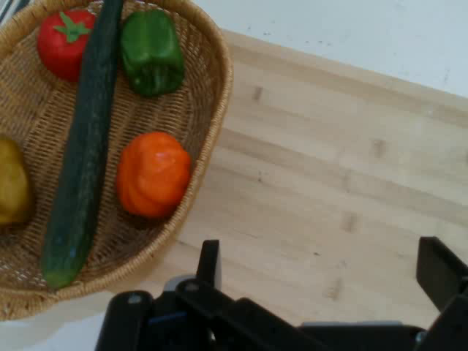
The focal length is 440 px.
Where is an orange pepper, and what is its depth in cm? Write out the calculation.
Location: (152, 173)
Edges: (143, 216), (163, 132)
Apparent span = sqrt((163 - 143)**2 + (216 - 132)**2) = 86 px
Actual span ~ 8.2 cm
Distance from the camera = focal length * actual span / apparent span = 440 * 8.2 / 86 = 42.0 cm
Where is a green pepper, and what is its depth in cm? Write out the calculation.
Location: (151, 50)
Edges: (121, 60), (179, 45)
Apparent span = sqrt((179 - 121)**2 + (60 - 45)**2) = 60 px
Actual span ~ 6.3 cm
Distance from the camera = focal length * actual span / apparent span = 440 * 6.3 / 60 = 46.2 cm
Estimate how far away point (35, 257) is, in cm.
45.0
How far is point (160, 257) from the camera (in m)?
0.46
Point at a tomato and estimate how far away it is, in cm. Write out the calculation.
Location: (64, 40)
Edges: (39, 34), (84, 47)
Apparent span = sqrt((84 - 39)**2 + (47 - 34)**2) = 47 px
Actual span ~ 4.9 cm
Distance from the camera = focal length * actual span / apparent span = 440 * 4.9 / 47 = 45.9 cm
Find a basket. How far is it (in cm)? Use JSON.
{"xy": [219, 94], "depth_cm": 46.0}
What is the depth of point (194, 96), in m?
0.52
